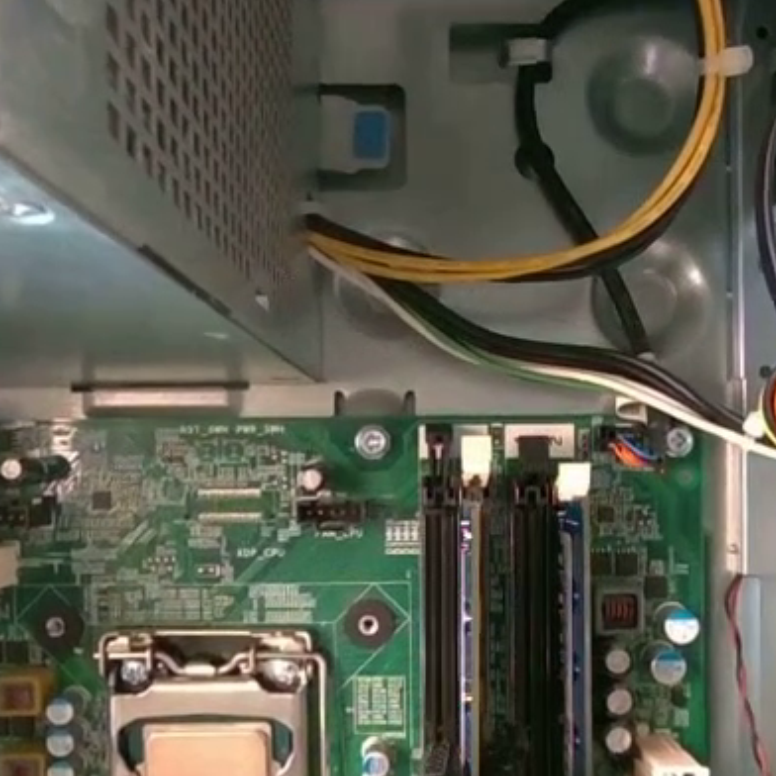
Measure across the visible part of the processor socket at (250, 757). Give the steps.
Physical size ≈ 5.0 cm
Edge pixels: (112, 767), (327, 753)
Size in the image = sqrt((327 - 112)^2 + (767 - 753)^2) = 215 px
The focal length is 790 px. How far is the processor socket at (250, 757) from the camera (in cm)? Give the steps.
Distance from the camera = focal length * physical size / size in the image = 790 * 5.0 / 215 = 18.4 cm
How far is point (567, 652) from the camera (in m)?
0.169
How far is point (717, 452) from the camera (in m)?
0.193
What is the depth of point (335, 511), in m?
0.181
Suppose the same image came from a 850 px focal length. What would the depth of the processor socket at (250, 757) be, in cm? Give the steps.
Distance from the camera = focal length * physical size / size in the image = 850 * 5.0 / 215 = 19.8 cm
